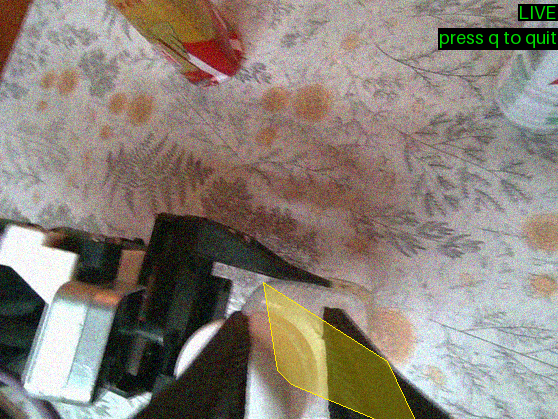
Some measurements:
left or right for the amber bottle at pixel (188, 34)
Left
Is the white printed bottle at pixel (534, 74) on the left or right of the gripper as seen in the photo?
Right
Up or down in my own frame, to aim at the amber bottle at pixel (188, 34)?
Up
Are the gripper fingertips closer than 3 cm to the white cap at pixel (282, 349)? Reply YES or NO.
YES
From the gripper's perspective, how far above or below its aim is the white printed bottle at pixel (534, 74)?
Up by 5.4 cm
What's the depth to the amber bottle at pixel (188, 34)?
29.4 cm
